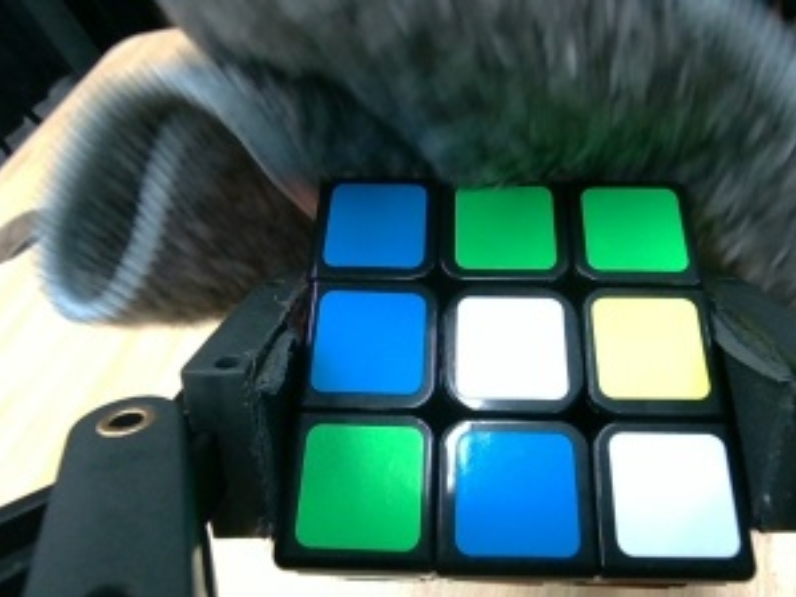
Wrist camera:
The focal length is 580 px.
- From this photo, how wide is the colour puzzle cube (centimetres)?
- roughly 6.1 centimeters
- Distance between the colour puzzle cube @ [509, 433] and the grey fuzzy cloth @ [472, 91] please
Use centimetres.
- roughly 5.5 centimeters
